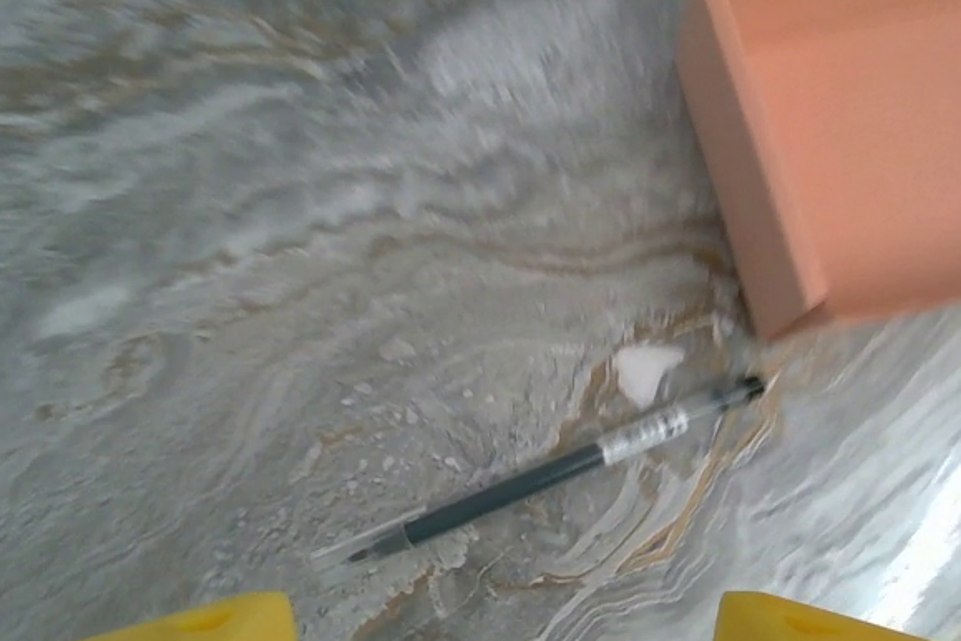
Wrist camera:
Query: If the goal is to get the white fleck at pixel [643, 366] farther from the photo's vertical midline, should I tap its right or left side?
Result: left
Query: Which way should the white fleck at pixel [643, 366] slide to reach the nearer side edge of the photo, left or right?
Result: right
